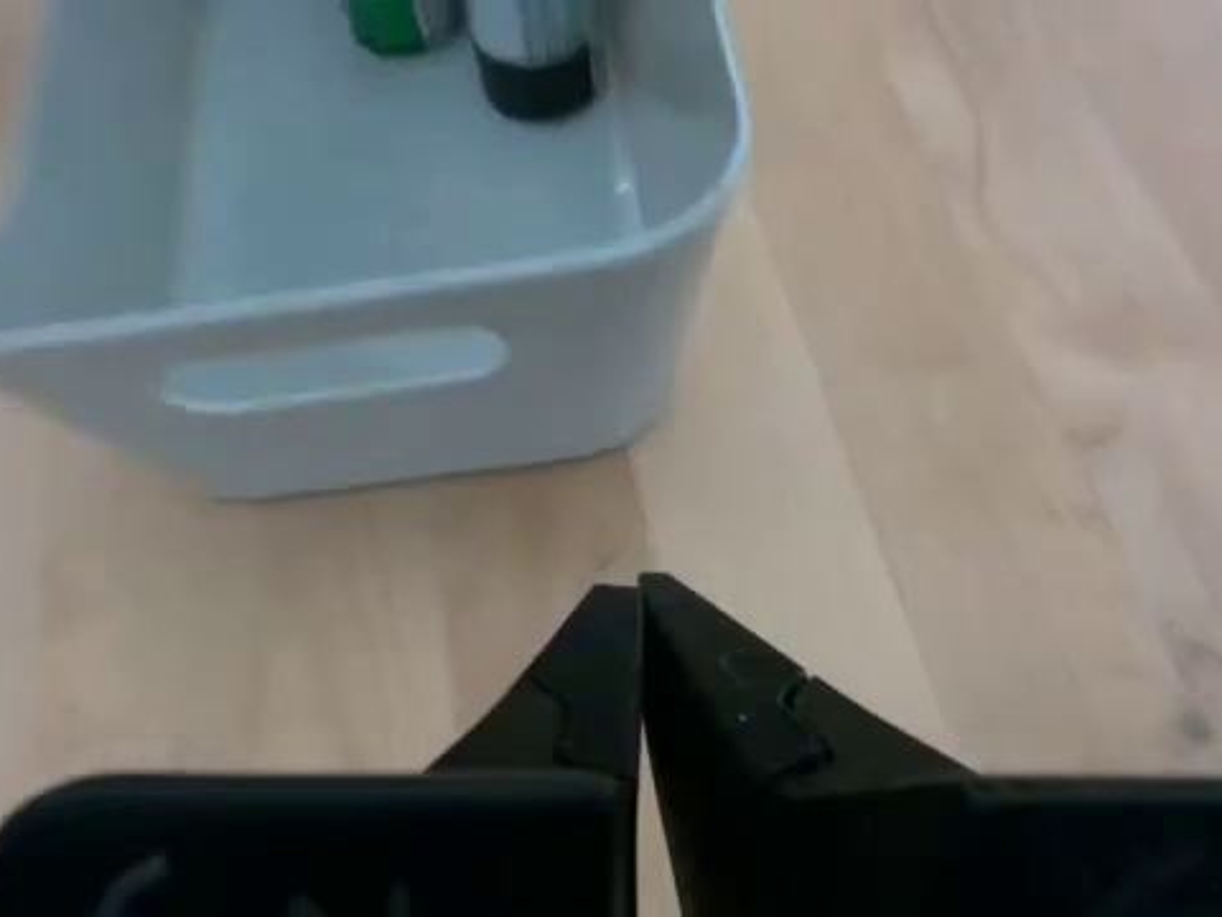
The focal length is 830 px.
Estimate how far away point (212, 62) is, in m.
0.248
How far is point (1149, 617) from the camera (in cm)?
16.5
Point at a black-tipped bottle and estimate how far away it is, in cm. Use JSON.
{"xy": [520, 77], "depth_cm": 20.9}
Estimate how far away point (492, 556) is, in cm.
18.4
